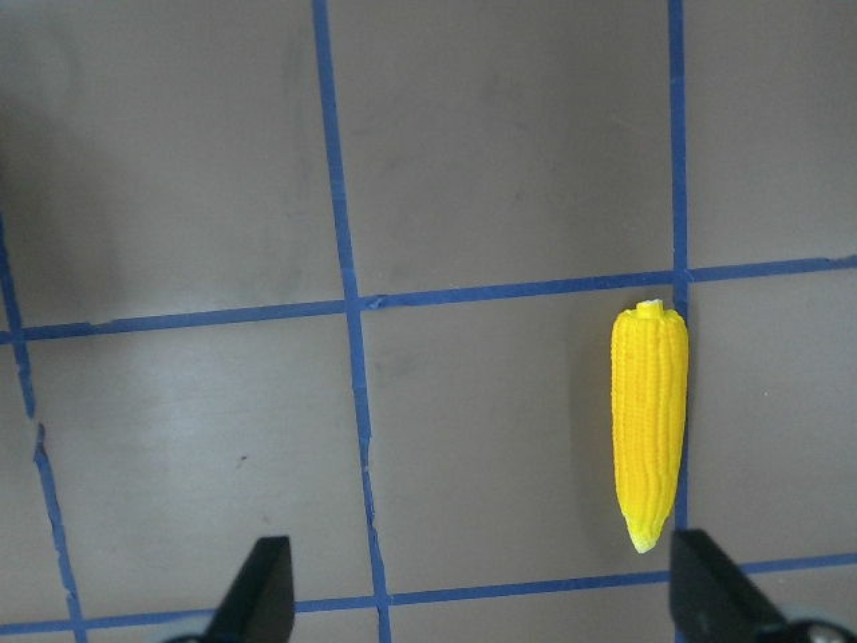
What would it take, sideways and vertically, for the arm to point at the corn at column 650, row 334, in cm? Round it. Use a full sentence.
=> Lining up the fingers on the corn means moving them 13 centimeters to the right and 2 centimeters up.
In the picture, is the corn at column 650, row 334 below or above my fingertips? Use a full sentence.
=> The corn at column 650, row 334 appears above the fingertips in the picture.
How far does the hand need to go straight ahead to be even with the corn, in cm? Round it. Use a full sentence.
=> To be level with the corn, the gripper must still advance 25 centimeters.
